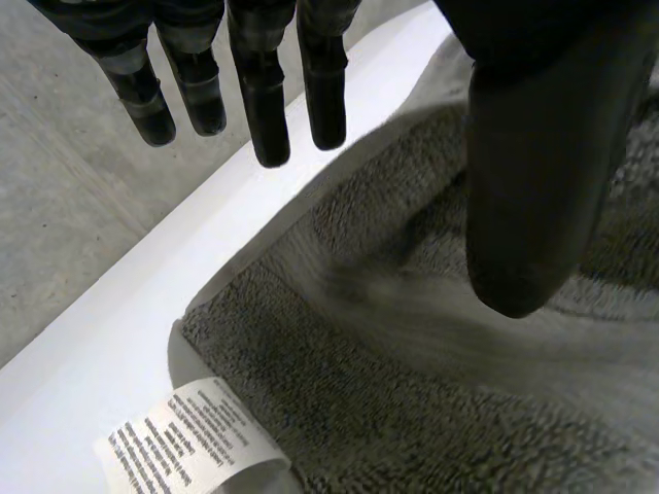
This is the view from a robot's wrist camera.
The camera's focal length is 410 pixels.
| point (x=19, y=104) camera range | 0.461 meters |
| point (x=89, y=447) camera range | 0.222 meters |
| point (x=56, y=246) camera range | 0.488 meters |
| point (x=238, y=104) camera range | 0.652 meters |
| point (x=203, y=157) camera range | 0.614 meters |
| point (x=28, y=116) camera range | 0.468 meters |
